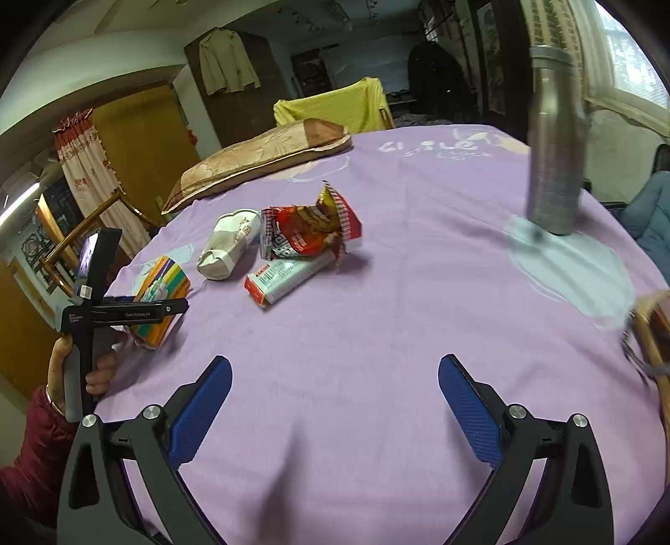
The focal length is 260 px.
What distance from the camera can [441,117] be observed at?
194.5 centimetres

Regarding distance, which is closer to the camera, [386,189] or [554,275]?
[554,275]

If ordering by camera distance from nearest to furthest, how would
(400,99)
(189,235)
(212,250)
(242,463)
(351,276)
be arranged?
(242,463)
(351,276)
(212,250)
(189,235)
(400,99)

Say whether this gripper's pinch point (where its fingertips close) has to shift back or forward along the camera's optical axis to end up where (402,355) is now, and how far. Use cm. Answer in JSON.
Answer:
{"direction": "forward", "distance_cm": 4.2}

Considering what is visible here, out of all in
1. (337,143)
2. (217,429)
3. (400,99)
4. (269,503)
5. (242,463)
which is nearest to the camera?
(269,503)

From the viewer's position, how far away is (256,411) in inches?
6.46

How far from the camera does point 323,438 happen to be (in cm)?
14.0

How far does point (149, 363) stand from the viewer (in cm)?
22.6

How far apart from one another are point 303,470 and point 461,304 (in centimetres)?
16.5

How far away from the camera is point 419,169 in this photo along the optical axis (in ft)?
1.338

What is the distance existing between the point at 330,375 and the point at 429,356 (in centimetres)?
7.0

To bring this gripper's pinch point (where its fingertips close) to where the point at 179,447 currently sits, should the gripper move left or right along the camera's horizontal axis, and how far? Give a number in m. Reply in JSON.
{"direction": "left", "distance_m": 0.050}

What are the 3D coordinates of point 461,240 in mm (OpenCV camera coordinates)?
(129, -47, 242)

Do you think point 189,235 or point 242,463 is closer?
point 242,463

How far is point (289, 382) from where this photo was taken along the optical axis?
0.178 meters

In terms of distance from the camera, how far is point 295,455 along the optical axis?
5.30 inches

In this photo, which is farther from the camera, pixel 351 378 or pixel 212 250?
pixel 212 250

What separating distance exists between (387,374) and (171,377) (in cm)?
20.5

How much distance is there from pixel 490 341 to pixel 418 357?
5.4 cm

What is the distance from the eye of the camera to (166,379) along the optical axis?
20.4 cm

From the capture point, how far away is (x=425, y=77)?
5.467 ft

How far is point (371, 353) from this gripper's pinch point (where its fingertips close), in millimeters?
57

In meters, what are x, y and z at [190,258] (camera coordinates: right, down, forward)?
(-0.250, -0.047, 0.388)

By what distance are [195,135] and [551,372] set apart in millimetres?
3008

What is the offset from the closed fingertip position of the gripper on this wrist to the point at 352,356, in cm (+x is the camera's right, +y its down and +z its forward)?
(1.0, 1.4, 5.3)

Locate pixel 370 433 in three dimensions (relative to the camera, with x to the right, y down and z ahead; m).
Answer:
(0.020, 0.088, 0.136)

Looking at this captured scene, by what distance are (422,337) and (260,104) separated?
2837 mm
